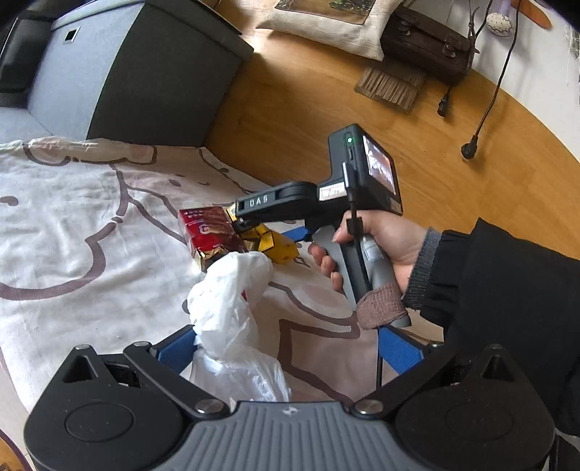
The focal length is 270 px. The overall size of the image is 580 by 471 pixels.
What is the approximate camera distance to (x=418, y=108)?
0.478m

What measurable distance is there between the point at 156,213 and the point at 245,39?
0.614 meters

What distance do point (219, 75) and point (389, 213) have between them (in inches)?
23.14

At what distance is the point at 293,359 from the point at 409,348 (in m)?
0.124

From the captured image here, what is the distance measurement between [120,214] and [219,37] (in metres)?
0.479

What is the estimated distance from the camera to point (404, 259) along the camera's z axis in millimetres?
201

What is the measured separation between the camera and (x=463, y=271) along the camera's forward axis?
166 millimetres

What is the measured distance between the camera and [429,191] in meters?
0.525

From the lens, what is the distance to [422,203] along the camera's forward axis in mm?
538

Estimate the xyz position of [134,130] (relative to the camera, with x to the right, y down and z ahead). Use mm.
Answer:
(-311, -269, 428)

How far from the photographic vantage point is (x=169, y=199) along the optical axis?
36.2 centimetres

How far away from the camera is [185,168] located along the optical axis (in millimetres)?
524

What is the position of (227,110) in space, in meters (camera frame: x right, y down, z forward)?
(-0.166, -0.409, 0.625)

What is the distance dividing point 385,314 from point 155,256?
211mm

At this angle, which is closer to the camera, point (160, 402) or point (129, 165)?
point (160, 402)

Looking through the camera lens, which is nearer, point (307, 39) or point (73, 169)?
point (73, 169)

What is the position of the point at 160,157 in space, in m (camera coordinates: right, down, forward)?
(-0.275, -0.226, 0.497)

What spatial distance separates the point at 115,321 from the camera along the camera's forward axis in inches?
5.91

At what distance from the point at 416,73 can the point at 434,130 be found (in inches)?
5.41

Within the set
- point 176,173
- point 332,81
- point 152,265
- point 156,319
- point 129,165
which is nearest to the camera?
point 156,319

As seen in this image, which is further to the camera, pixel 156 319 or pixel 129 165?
pixel 129 165

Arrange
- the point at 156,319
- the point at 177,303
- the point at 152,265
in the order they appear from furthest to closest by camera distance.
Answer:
the point at 152,265, the point at 177,303, the point at 156,319

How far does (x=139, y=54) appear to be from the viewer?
31.8cm
